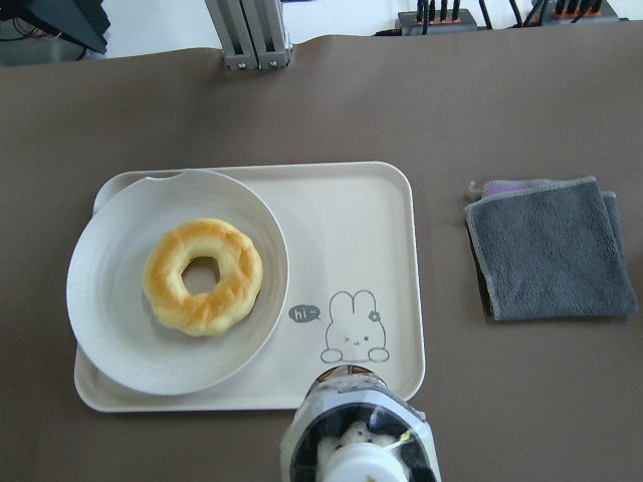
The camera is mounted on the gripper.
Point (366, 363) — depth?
Estimated at 40 cm.
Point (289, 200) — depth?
Estimated at 45 cm.
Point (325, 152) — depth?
Estimated at 46 cm.
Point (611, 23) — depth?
Estimated at 48 cm.
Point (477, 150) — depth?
Estimated at 45 cm.
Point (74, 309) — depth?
Estimated at 41 cm.
